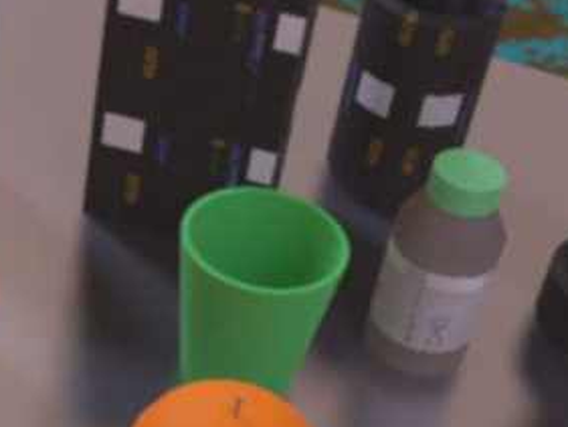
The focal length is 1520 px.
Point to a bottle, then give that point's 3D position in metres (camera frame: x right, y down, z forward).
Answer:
[439, 266], at (0.065, 0.022, 0.655)

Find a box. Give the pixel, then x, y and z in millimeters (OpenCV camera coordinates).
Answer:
[203,35], at (-36, -78, 673)

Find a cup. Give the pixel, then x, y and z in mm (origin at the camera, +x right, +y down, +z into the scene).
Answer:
(257, 255), at (-11, 18, 668)

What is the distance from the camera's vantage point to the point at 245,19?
66.5 centimetres

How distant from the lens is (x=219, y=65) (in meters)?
0.68

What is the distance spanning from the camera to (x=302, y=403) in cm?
66.4

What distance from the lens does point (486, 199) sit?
2.118 ft

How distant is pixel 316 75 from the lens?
878 mm

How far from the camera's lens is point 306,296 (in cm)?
60.8
